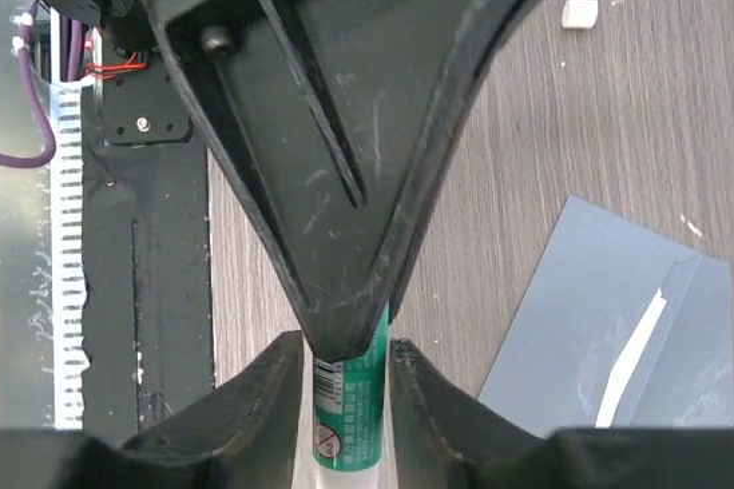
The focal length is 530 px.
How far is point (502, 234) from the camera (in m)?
0.403
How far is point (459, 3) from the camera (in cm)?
10.1
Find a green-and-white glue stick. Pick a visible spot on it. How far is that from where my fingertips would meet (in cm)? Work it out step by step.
Where the fingertips would meet: at (343, 350), depth ≈ 14.9 cm
Green-and-white glue stick: at (346, 386), depth ≈ 12.5 cm
Forward = object depth − fingertip depth = 12.5 − 14.9 = -2.4 cm
Right of the fingertips ≈ 0.1 cm
Down from the fingertips ≈ 0.6 cm
Distance = √(forward² + right² + down²) = √((-2.4)² + 0.1² + 0.6²) = 2.5 cm
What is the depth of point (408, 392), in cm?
10.1
